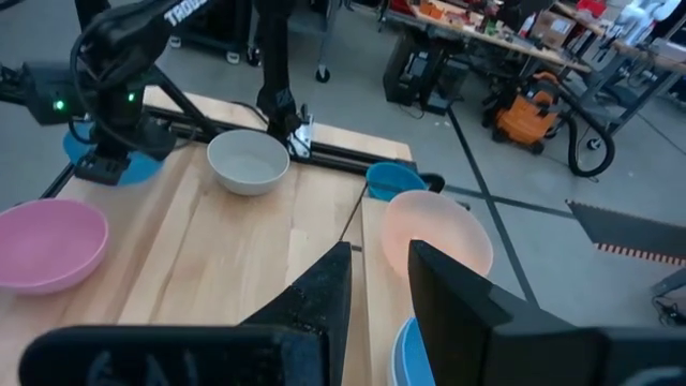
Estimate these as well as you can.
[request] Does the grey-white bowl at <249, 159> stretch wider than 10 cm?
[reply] Yes
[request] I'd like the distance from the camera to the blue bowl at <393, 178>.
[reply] Looks like 0.852 m.
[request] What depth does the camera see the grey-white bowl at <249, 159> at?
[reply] 0.802 m.
